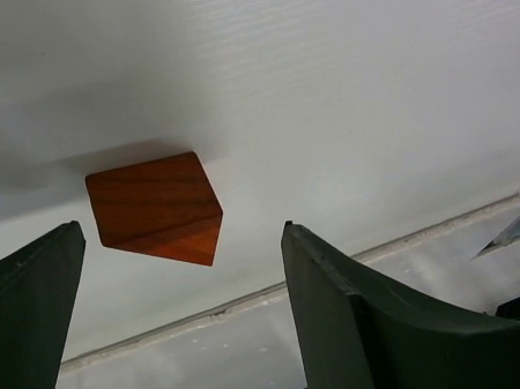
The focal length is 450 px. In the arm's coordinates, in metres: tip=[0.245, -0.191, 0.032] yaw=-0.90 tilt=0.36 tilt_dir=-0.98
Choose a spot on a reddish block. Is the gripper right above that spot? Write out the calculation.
Reddish block: at (156, 206)
Where the gripper would land: (175, 218)
Error right in the image ≈ -0.005 m
Error up in the image ≈ 0.002 m
Image right, in the arm's axes = (cos(yaw), sin(yaw)) = (cos(-0.90), sin(-0.90)) = (0.622, -0.783)
Image up, in the arm's axes = (-sin(yaw), cos(yaw)) = (0.783, 0.622)
Move = error right × image right + error up × image up = -0.005 × (0.622, -0.783) + 0.002 × (0.783, 0.622) = (-0.002, 0.005) m
New position = tip + move = (0.245, -0.191) + (-0.002, 0.005) = (0.243, -0.186) m
Length of the move = √((-0.002)² + 0.005²) = 0.005 m
Lined up (within 0.02 m)? 0.005 < 0.02, so yes
